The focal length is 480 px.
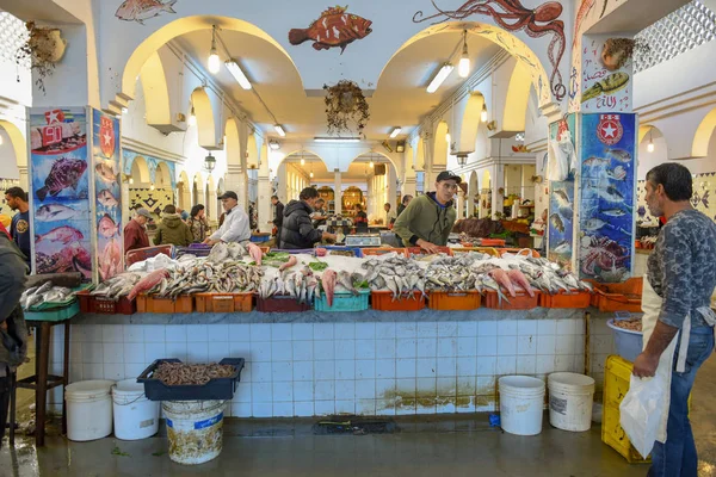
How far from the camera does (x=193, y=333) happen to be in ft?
14.9

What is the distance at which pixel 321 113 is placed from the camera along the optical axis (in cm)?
1627

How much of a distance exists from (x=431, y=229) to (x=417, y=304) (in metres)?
1.95

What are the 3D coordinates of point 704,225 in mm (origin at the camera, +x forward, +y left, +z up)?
(2775, -2017, 73)

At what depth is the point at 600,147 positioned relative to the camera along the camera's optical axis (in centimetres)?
498

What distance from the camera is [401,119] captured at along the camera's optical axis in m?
17.4

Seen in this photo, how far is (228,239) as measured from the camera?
7.27m

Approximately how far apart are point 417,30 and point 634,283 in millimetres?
3393

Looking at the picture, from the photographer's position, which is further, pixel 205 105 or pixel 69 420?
pixel 205 105

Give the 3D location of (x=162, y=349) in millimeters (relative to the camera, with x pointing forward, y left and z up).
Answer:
(4539, 1856, -1061)

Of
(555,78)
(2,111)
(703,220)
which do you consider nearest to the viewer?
(703,220)

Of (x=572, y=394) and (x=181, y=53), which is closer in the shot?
(x=572, y=394)

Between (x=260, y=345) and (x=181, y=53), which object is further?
(x=181, y=53)

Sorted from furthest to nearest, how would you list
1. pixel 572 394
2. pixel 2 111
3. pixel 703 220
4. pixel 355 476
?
1. pixel 2 111
2. pixel 572 394
3. pixel 355 476
4. pixel 703 220

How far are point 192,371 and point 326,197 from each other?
41198 mm

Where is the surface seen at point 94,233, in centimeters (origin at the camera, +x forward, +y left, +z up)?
(478, 263, 5)

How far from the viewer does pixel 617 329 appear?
3.80 metres

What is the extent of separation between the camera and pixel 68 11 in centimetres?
440

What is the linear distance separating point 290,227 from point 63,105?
3330 millimetres

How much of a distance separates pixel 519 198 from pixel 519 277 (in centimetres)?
1520

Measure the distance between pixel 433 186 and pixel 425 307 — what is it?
37.8 feet

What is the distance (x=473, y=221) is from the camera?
13.6m

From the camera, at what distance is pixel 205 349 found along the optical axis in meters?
4.55
